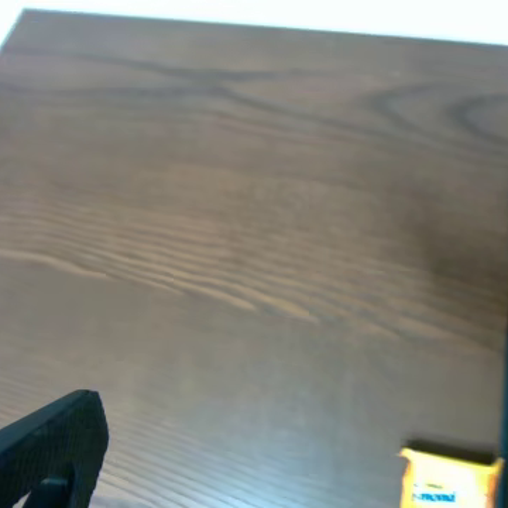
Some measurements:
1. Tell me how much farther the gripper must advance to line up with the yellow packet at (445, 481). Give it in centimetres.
15.9
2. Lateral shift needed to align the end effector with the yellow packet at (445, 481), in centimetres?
9.9 right
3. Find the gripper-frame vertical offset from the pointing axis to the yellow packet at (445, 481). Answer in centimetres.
22.8 down
